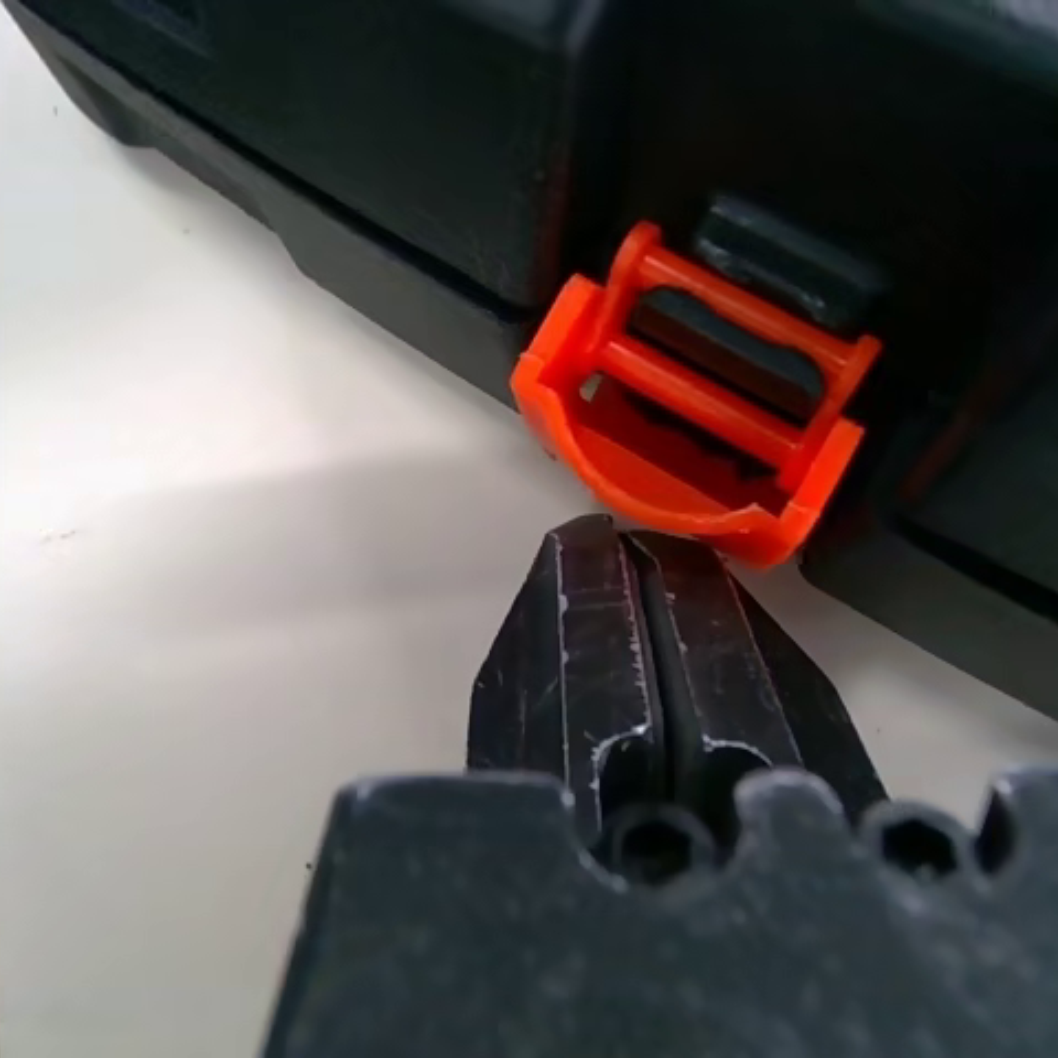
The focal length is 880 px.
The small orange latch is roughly 1.1in across.
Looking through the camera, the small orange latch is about 2.9in away.
